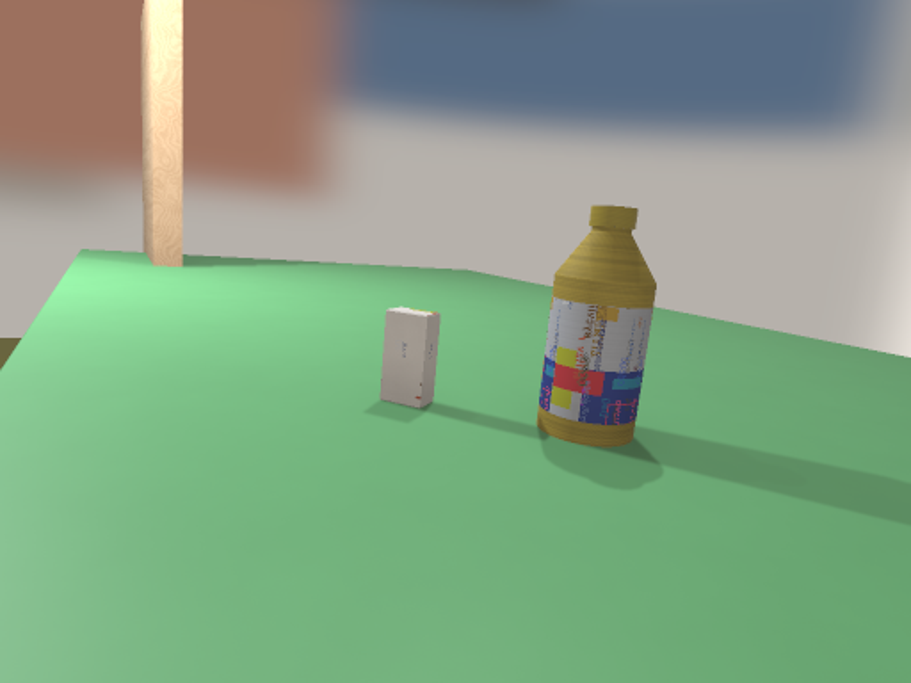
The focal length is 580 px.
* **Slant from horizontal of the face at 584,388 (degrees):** 90 deg
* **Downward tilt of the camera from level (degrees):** 11 deg
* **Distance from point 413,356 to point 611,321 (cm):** 14.0cm
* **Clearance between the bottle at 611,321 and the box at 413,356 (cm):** 7.9cm
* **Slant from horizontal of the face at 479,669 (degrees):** 0 deg
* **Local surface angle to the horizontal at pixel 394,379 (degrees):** 90 deg
